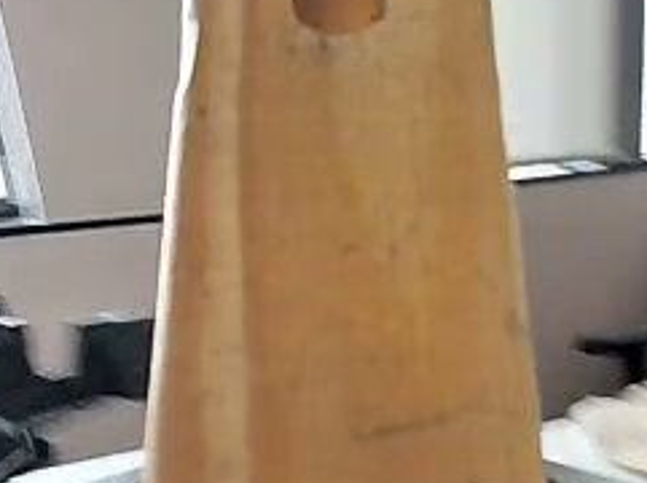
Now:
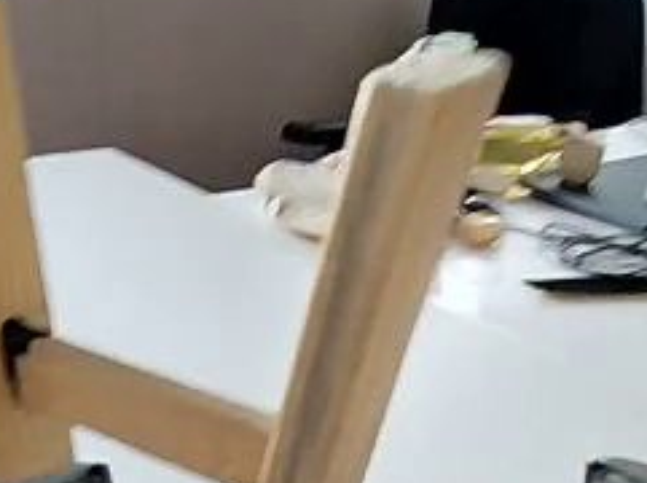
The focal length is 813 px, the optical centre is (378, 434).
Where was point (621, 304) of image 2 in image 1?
out of view
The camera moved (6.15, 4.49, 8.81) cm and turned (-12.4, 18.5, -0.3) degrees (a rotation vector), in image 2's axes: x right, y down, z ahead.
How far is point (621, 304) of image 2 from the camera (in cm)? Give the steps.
Same point in image 1: out of view, so can't triangulate
Depth ≈ 67.5 cm
